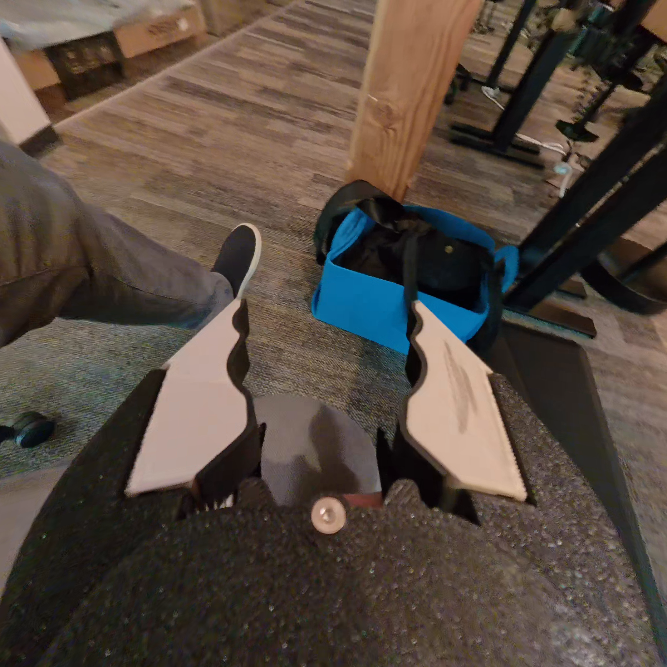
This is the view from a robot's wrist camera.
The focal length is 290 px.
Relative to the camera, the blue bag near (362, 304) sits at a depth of 0.733 m.
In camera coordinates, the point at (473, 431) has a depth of 0.072 m.
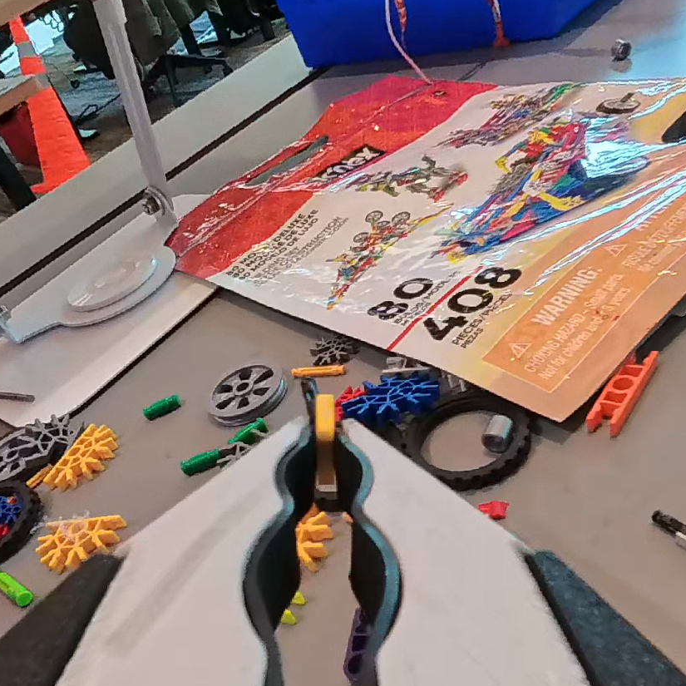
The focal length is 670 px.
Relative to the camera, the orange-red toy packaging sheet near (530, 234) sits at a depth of 0.315 m.
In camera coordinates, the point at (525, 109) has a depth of 0.444 m.
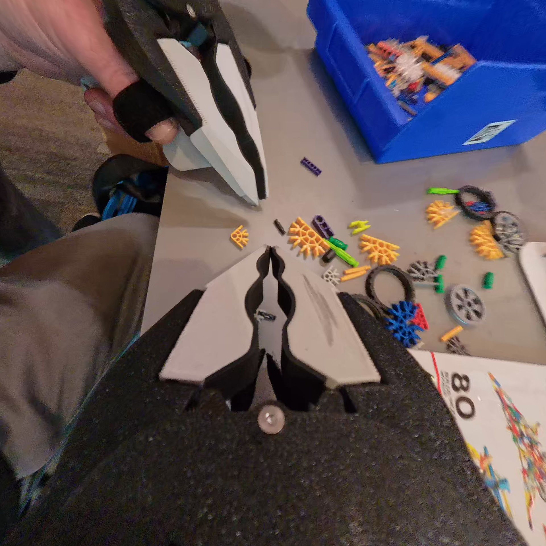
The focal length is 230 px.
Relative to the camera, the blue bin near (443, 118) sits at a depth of 0.198 m.
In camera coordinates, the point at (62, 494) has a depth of 0.044 m.
